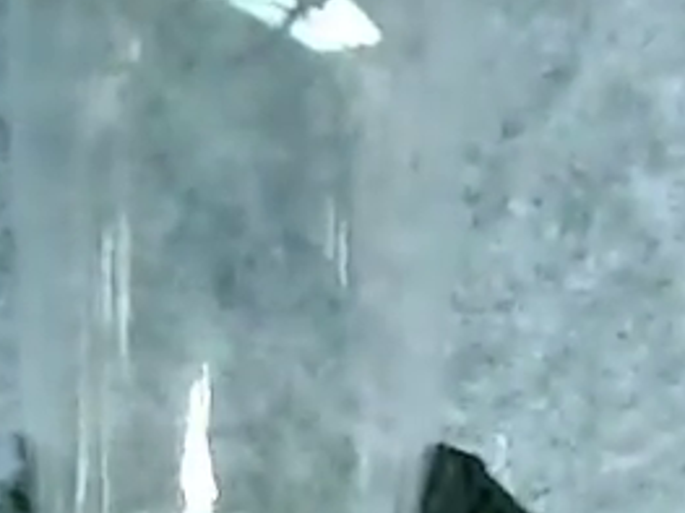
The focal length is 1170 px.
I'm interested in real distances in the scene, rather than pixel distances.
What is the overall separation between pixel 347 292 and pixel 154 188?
0.077 ft

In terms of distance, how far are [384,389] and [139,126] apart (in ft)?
0.13

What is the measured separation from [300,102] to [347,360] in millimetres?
29

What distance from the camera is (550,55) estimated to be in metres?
0.13

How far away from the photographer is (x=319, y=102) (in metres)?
0.12

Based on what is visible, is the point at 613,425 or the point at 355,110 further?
the point at 613,425

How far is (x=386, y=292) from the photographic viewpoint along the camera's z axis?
0.13 meters

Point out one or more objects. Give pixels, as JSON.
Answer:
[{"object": "clear bottle", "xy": [233, 165]}]

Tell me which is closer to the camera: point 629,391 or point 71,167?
point 71,167

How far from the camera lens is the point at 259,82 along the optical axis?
0.384 ft

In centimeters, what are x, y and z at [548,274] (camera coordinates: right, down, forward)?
(2.3, 0.2, 13.6)

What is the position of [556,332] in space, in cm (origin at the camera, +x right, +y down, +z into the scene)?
(2.5, 0.9, 13.9)

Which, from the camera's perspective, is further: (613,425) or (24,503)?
(613,425)

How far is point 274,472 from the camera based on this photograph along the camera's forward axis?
132mm

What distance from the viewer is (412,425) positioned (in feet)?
0.44

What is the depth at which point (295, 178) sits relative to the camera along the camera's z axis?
0.12 meters

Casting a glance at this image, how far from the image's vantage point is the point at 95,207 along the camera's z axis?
0.12 m

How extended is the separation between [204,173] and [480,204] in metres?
0.03
